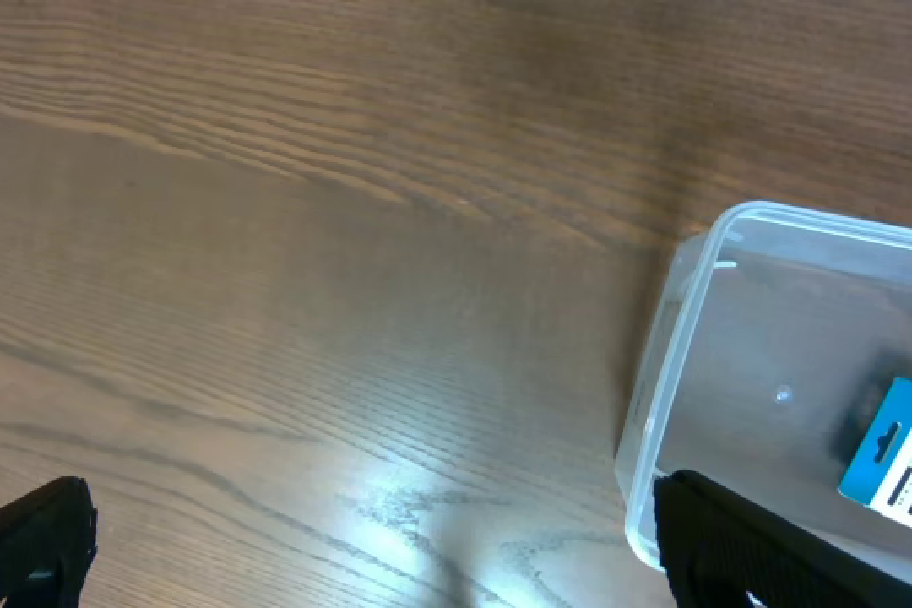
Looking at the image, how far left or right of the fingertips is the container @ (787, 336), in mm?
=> For the container @ (787, 336): 249 mm right.
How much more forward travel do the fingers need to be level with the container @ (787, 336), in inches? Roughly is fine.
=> Roughly 9 in.
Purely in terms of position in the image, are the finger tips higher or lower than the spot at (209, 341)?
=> The finger tips are lower in the image.
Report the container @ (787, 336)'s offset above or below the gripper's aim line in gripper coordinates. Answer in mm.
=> Go 97 mm down.
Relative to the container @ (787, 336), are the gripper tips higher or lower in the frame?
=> In the frame, the gripper tips appear lower than the container @ (787, 336).
